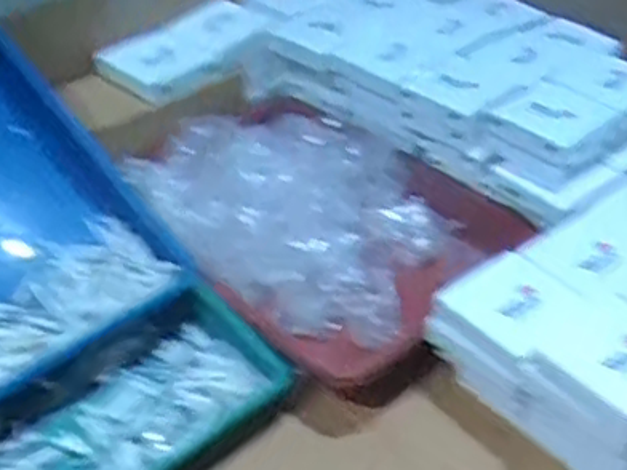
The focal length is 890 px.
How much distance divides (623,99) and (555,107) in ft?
0.226

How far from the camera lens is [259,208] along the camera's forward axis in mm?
769

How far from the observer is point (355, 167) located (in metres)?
0.811

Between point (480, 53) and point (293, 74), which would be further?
point (293, 74)

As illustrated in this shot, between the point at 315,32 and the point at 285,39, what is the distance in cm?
3.5

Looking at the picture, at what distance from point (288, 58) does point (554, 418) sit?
467 millimetres

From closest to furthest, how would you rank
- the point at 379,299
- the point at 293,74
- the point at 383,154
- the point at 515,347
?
the point at 515,347 < the point at 379,299 < the point at 383,154 < the point at 293,74

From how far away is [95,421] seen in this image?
2.115 ft

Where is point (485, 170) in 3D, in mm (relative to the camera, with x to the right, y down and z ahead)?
(153, -58, 787)

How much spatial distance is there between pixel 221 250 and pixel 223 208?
39 millimetres

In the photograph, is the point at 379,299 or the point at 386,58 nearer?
the point at 379,299

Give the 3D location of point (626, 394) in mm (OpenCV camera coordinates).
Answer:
(197, 100, 558)

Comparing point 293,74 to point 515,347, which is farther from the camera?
point 293,74

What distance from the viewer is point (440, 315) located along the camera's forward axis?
665mm

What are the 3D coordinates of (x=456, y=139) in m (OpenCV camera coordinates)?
(0.129, -0.086, 0.798)

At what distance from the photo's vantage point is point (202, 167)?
77.8cm

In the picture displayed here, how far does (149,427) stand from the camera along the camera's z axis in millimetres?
645

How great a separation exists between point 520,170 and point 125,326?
35.3 cm

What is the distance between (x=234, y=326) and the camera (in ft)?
2.258

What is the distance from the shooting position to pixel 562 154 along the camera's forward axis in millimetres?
747

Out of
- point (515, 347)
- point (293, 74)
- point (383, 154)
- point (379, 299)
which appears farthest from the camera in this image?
point (293, 74)

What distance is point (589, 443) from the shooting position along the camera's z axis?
597 mm

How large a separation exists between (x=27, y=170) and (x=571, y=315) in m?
0.444
